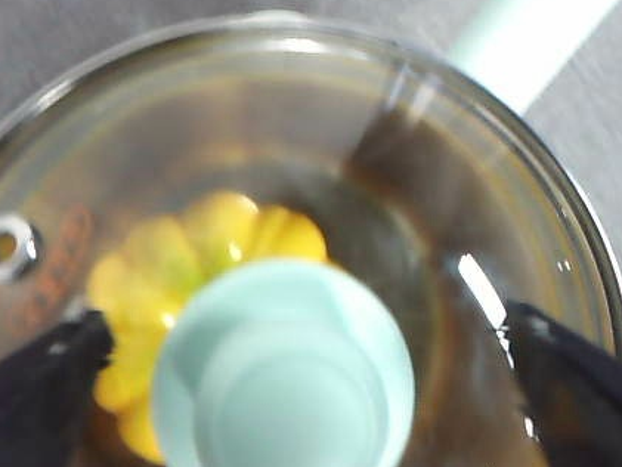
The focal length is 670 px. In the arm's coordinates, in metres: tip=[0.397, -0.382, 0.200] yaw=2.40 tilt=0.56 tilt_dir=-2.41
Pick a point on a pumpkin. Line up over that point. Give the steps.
Pumpkin: at (179, 285)
Where the gripper would land: (312, 329)
Offset right in the picture: about -0.028 m
Offset up in the picture: about 0.008 m
Picture right, in the arm's axes = (cos(yaw), sin(yaw)) = (cos(2.40), sin(2.40)) = (-0.737, 0.675)
Picture up, in the arm's axes = (-sin(yaw), cos(yaw)) = (-0.675, -0.737)
Move = offset right * picture right + offset up * picture up = -0.028 * (-0.737, 0.675) + 0.008 * (-0.675, -0.737) = (0.015, -0.025) m
Goal = tip + move = (0.397, -0.382) + (0.015, -0.025) = (0.412, -0.407) m
Distance to move = sqrt(0.015^2 + (-0.025)^2) = 0.029 m
Lined up to begin with (within 0.02 m)? 0.029 >= 0.02, so no
